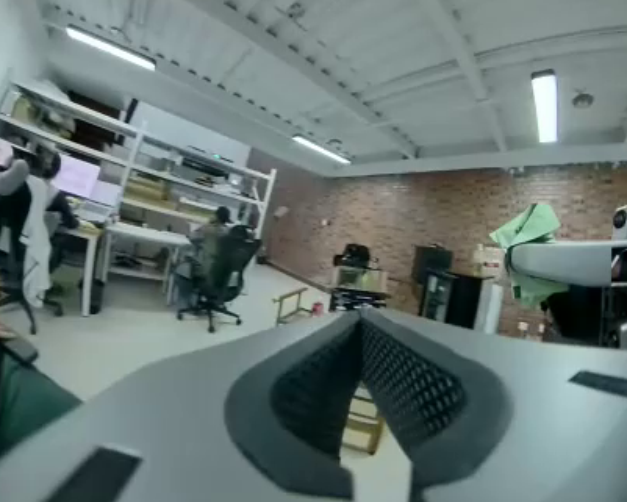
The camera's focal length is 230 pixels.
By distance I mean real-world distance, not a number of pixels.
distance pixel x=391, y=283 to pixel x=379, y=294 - 2.0 m
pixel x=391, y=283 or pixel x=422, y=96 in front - pixel x=422, y=96
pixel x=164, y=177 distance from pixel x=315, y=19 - 3.8 m
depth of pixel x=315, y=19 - 2.0 m
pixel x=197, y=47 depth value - 3.0 m
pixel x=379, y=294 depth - 3.3 m
